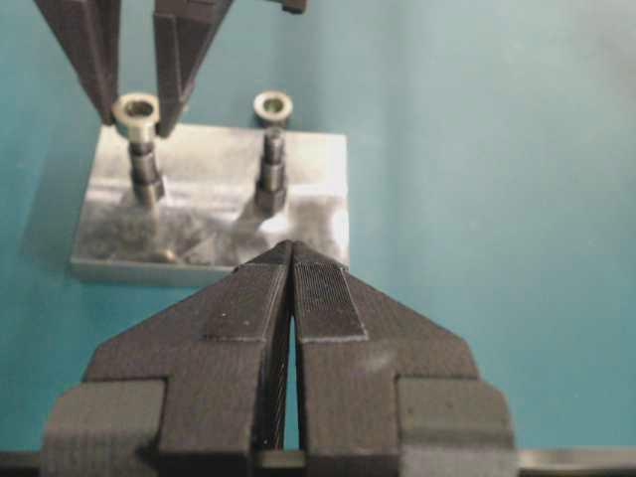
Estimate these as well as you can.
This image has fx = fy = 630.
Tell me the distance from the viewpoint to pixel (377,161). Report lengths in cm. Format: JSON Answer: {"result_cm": 41.4}
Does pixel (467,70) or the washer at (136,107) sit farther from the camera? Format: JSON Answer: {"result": "pixel (467,70)"}
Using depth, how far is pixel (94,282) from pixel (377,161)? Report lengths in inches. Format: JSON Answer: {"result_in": 7.5}
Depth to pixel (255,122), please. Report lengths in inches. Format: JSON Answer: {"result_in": 16.7}
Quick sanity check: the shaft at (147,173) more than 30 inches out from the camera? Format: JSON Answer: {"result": false}
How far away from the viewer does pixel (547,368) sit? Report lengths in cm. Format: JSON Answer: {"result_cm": 34.5}
